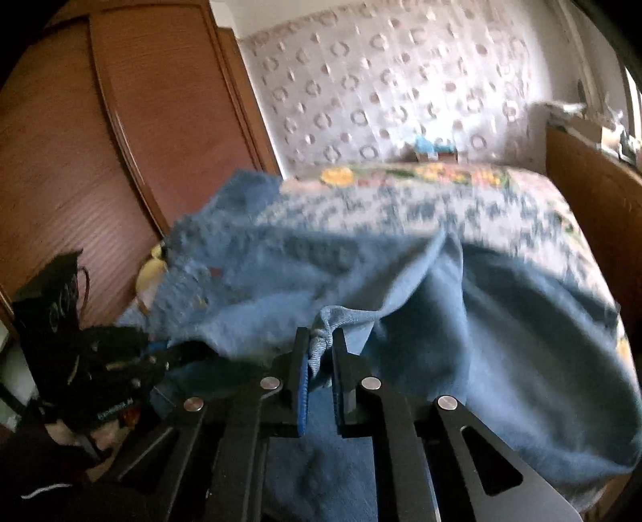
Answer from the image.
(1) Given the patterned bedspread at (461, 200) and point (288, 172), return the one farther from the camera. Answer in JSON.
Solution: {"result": "point (288, 172)"}
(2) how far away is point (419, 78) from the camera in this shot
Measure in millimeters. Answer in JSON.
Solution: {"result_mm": 1371}
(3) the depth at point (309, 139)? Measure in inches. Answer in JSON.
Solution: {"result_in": 81}
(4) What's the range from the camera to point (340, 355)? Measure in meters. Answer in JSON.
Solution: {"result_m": 0.10}
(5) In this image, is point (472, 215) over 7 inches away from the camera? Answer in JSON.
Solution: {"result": true}
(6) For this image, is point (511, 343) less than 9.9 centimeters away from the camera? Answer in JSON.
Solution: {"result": false}
